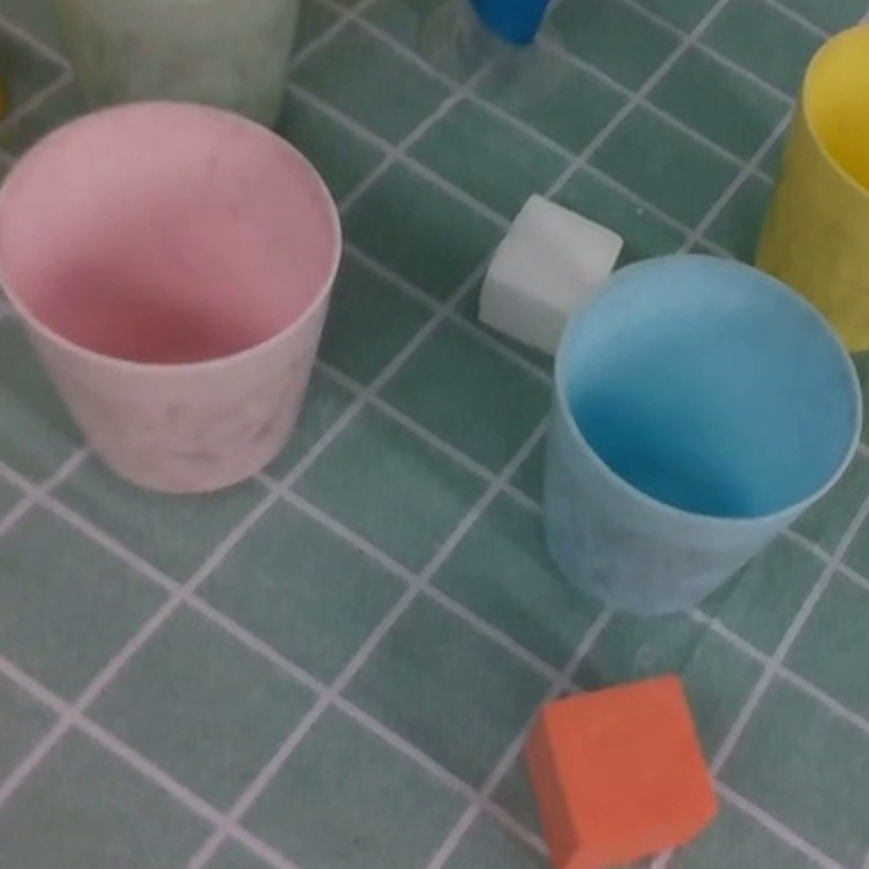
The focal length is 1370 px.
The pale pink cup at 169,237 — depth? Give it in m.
~0.376 m
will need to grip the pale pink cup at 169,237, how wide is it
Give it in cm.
~7.8 cm
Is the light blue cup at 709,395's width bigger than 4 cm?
Yes
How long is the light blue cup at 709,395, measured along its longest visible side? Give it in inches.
~4.3 in
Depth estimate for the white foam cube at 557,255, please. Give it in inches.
~17.2 in
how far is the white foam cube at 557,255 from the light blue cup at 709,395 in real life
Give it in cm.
~7.0 cm
